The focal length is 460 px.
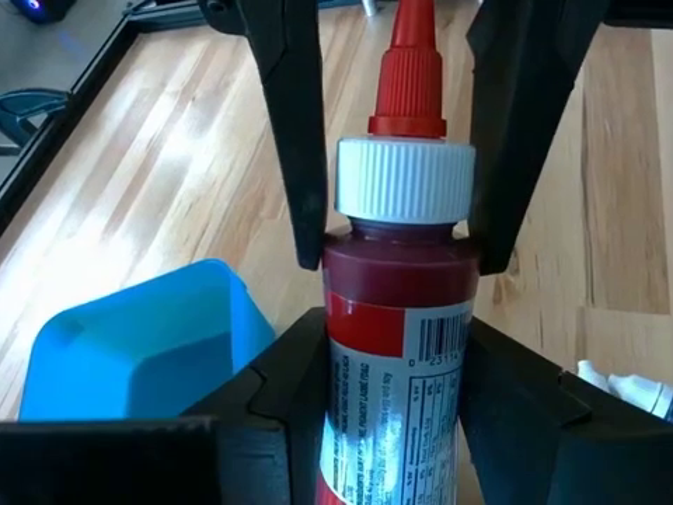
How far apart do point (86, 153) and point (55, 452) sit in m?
0.519

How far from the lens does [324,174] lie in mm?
96

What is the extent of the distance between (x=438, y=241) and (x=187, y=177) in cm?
36.2

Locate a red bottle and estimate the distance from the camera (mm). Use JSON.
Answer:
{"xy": [397, 337], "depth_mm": 87}

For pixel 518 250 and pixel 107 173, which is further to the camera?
pixel 107 173

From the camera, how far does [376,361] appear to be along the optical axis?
8.8 cm

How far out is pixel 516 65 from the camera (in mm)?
92

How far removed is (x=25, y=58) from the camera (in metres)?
2.672

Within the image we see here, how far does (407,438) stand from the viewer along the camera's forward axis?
9.2cm

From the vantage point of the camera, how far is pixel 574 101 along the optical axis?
1.033 ft

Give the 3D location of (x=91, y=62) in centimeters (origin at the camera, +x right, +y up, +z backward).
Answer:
(-28.2, 22.0, -53.7)

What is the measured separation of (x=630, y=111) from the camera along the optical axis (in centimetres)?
29.8

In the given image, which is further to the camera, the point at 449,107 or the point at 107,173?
the point at 107,173

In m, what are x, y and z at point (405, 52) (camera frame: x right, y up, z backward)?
(0.013, 0.038, -0.085)

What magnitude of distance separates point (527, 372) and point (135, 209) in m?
0.404

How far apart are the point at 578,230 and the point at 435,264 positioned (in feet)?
0.729

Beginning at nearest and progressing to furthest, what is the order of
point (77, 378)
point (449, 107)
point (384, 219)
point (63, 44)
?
1. point (384, 219)
2. point (77, 378)
3. point (449, 107)
4. point (63, 44)

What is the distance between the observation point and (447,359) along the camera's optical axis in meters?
0.090
